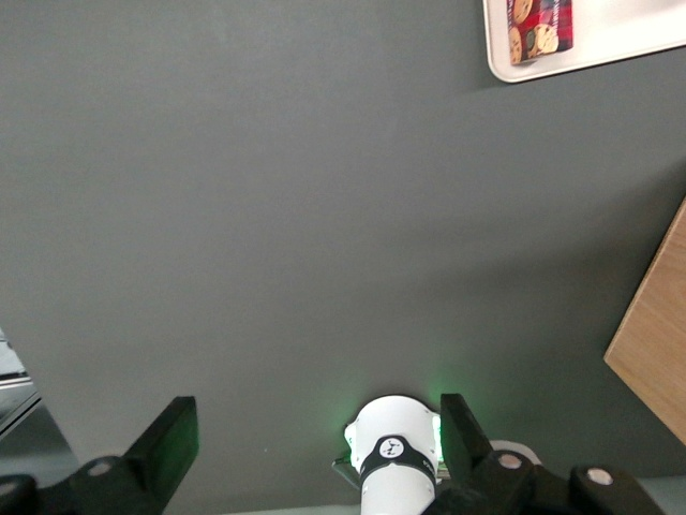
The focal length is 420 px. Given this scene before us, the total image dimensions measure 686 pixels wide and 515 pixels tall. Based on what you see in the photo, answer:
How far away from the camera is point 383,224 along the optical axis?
2.057 feet

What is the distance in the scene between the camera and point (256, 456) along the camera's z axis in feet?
2.65

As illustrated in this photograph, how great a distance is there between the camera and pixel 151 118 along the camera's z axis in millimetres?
591

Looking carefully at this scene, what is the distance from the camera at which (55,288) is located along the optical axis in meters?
0.70

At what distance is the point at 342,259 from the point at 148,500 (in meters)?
0.57

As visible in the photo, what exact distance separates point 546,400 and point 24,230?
916 mm

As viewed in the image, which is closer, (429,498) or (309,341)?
(429,498)

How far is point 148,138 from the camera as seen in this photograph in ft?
1.98

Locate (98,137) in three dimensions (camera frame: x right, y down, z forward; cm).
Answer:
(-36.4, -18.4, 60.6)

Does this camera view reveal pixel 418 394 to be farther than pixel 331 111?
Yes

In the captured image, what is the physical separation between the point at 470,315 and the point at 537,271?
0.12 meters

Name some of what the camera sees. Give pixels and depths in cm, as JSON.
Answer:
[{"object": "box", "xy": [539, 27], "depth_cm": 46.2}]

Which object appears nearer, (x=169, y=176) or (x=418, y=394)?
(x=169, y=176)

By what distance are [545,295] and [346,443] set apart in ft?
1.46

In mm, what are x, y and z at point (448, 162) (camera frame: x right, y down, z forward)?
(145, -142, 588)

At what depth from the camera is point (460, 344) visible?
0.69 metres

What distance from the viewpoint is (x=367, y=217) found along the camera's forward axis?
62.5 cm

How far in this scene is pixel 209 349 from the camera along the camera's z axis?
0.72 m
